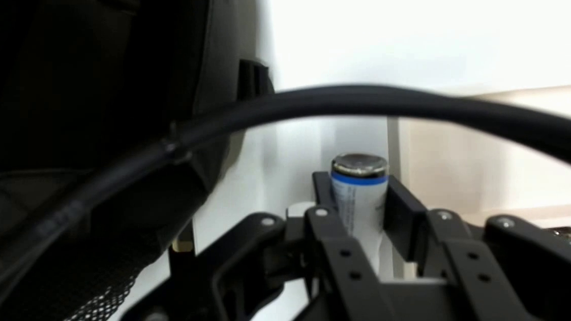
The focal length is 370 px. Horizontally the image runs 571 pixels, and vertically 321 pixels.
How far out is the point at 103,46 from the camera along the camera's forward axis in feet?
0.484

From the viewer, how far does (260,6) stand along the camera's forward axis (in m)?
0.233

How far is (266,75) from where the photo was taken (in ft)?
0.741

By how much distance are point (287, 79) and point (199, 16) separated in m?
0.086

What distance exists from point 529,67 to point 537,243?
17.0 cm

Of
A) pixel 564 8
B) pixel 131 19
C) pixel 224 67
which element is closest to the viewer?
pixel 131 19

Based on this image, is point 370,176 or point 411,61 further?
point 411,61

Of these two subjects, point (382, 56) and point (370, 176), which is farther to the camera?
point (382, 56)

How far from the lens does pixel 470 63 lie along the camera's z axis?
0.235m

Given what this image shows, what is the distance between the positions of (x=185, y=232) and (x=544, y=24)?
27.1cm

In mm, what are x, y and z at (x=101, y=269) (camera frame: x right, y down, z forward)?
(-87, 52, 179)

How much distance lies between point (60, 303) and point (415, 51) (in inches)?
9.25

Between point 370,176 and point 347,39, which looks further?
point 347,39

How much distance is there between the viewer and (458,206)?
250 millimetres

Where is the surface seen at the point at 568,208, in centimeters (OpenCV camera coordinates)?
(18.9, 3.2, 24.8)

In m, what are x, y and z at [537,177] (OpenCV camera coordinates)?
(0.168, 0.011, 0.246)

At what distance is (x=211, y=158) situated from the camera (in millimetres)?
195

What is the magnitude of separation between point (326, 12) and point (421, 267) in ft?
0.550

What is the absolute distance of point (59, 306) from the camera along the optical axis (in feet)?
0.539

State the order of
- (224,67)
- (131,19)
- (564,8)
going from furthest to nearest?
(564,8) → (224,67) → (131,19)

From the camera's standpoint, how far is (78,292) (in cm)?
17.1

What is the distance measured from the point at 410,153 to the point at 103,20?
0.189 m

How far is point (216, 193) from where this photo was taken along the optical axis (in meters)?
0.256
